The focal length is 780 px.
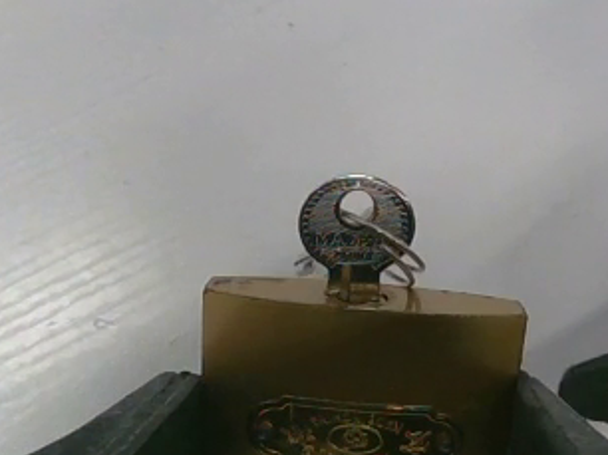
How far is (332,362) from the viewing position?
0.129 m

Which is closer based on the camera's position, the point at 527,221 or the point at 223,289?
the point at 223,289

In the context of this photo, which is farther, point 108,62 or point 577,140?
point 577,140

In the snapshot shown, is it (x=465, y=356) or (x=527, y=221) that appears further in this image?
(x=527, y=221)

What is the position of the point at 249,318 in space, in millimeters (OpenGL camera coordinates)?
(-9, -15, -131)

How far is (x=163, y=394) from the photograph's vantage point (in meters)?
0.129

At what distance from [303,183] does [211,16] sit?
6.2 cm

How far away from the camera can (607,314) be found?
28.5cm

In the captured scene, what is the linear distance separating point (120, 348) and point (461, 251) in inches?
4.74

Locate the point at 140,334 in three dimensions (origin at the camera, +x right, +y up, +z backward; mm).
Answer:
(-52, -34, -251)

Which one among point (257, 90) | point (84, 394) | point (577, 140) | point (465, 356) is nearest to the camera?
point (465, 356)

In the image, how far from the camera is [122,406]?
0.401 feet

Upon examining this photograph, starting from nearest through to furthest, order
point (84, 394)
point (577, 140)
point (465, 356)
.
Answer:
point (465, 356) → point (84, 394) → point (577, 140)

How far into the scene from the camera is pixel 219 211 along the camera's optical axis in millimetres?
261

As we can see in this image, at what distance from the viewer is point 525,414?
119 mm

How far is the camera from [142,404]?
0.123m

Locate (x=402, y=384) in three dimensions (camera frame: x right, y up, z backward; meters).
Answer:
(0.016, -0.026, -0.128)

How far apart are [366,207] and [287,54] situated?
0.453ft

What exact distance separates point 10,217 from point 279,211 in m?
0.082

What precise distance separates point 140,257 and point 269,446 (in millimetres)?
133

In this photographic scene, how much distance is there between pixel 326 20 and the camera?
0.278 meters

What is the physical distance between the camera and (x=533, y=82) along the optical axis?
291mm

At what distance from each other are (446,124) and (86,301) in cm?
13.6
